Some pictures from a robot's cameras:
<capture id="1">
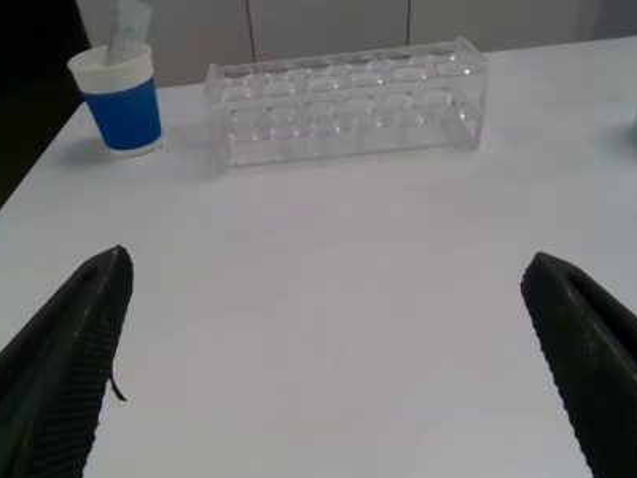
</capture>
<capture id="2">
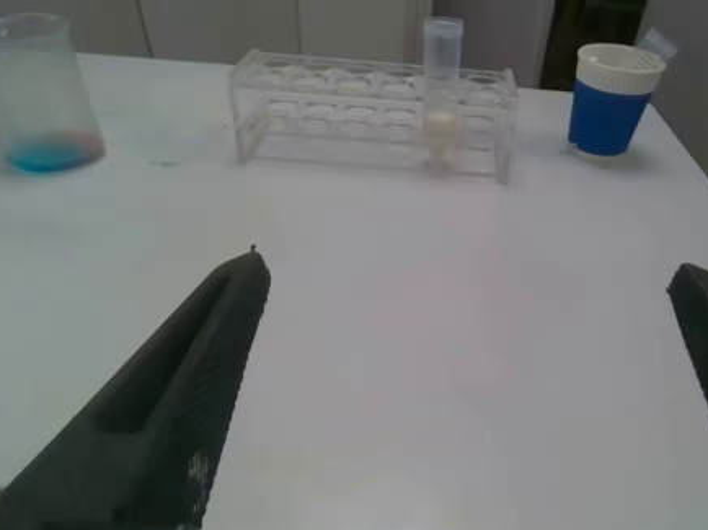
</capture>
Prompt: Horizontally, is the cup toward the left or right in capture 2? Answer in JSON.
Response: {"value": "right"}

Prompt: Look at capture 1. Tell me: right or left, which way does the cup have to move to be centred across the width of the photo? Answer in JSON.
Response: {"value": "right"}

